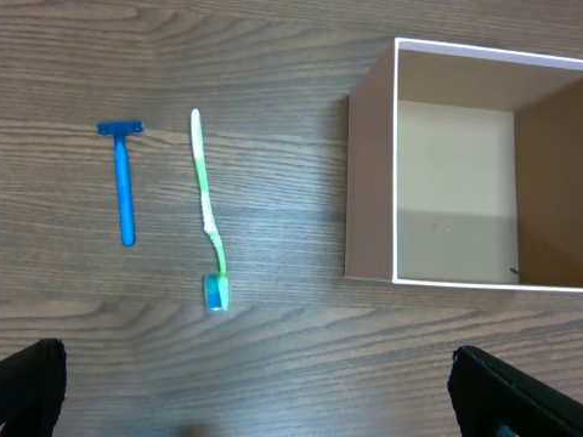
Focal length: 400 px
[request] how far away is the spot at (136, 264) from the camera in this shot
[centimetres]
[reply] about 34.6 centimetres
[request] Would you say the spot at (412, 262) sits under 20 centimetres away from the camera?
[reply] no
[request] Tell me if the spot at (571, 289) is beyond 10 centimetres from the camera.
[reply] yes
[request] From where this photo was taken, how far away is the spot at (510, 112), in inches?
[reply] about 17.4 inches
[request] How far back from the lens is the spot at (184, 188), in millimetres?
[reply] about 363 millimetres
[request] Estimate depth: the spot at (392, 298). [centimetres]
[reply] about 39.1 centimetres
